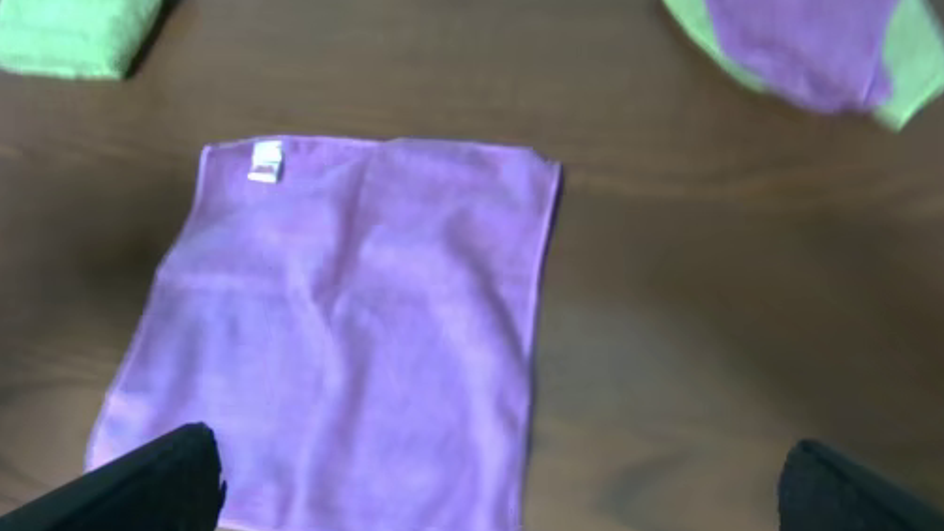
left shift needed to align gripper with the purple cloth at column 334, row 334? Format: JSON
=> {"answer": true}
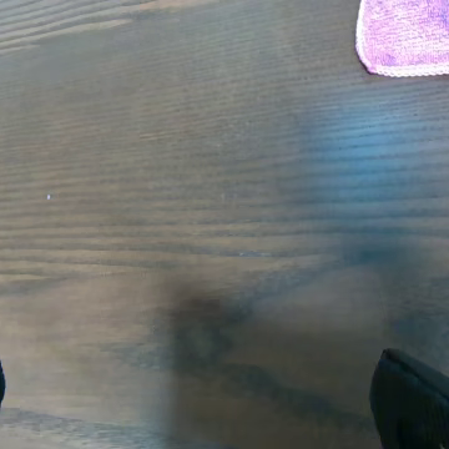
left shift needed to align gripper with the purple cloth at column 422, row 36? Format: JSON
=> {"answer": false}
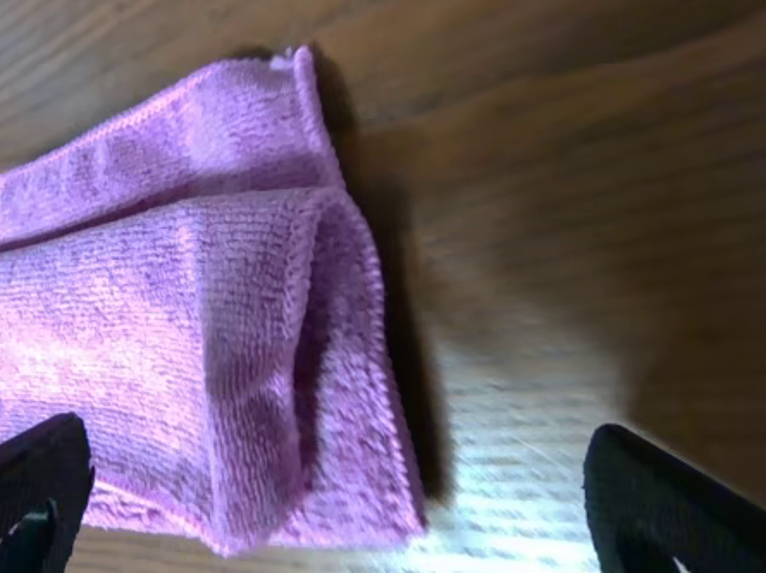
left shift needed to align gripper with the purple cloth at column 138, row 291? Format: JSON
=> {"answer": true}
